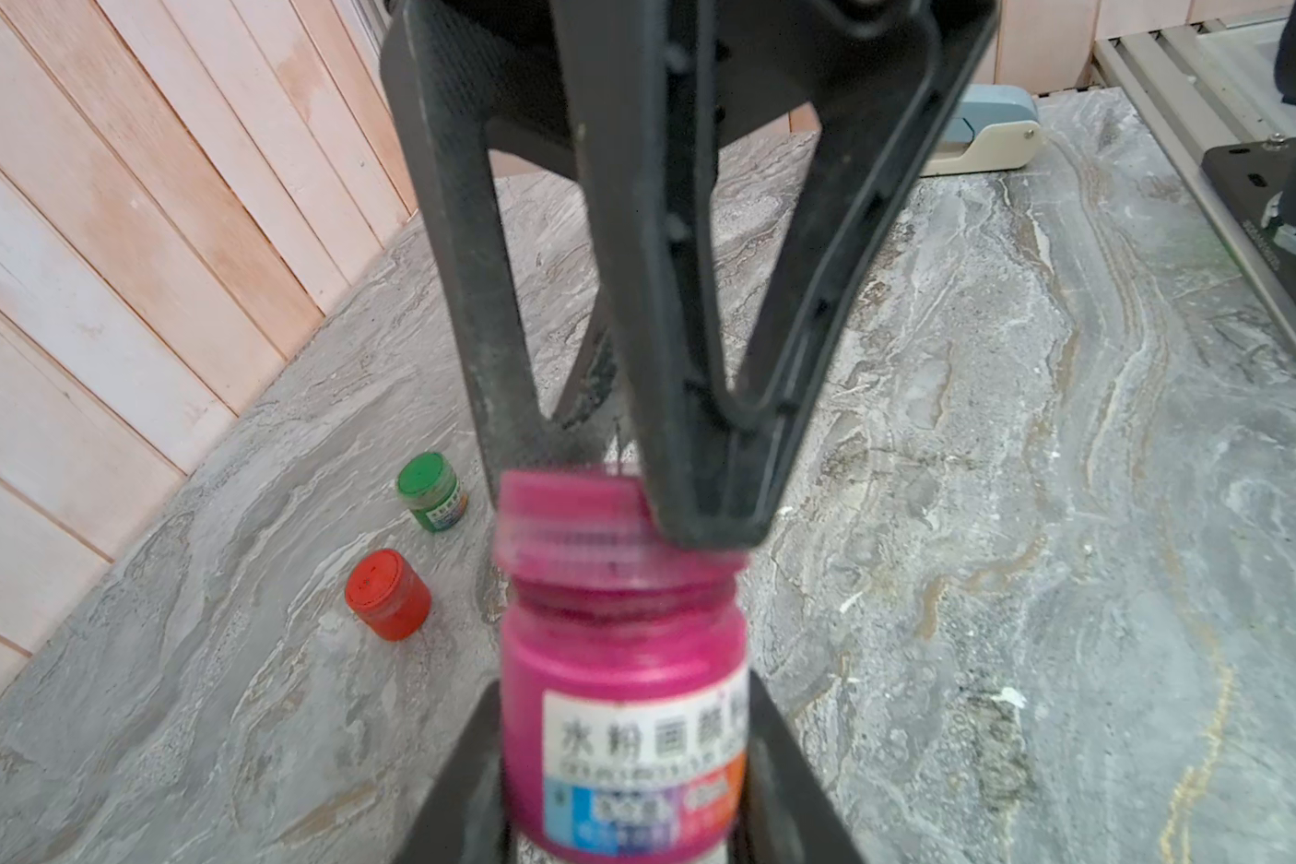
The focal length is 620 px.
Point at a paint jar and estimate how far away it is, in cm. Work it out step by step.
Pixel: (619, 701)
Endpoints: (501, 675), (747, 665)
Size in pixels = √((747 - 501)² + (675 - 665)²) = 246 px
Physical size ≈ 2.9 cm
Distance from the camera = focal length · physical size / size in pixels = 620 · 2.9 / 246 = 7.3 cm
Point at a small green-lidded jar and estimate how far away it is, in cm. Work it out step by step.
Pixel: (432, 493)
Endpoints: (411, 460), (454, 526)
Size in pixels = √((454 - 411)² + (526 - 460)²) = 79 px
Physical size ≈ 4.5 cm
Distance from the camera = focal length · physical size / size in pixels = 620 · 4.5 / 79 = 35.3 cm
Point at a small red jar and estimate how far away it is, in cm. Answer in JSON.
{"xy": [386, 595], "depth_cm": 31.3}
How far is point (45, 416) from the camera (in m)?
0.433
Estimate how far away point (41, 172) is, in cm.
43.3
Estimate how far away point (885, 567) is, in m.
0.287
